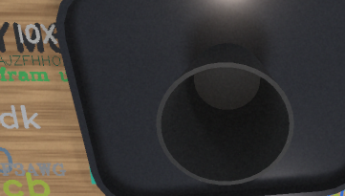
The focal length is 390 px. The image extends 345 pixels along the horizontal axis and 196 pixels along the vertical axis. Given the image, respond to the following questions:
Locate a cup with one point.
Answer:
(224, 118)

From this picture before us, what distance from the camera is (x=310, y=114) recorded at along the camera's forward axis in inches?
13.04

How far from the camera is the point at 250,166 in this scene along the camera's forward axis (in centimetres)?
26.9

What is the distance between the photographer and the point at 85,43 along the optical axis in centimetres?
33.5

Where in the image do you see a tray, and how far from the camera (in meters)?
(196, 12), 0.310 meters

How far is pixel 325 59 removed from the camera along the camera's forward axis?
1.015 ft

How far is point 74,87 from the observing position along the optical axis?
0.340m

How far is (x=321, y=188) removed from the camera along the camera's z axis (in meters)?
0.352
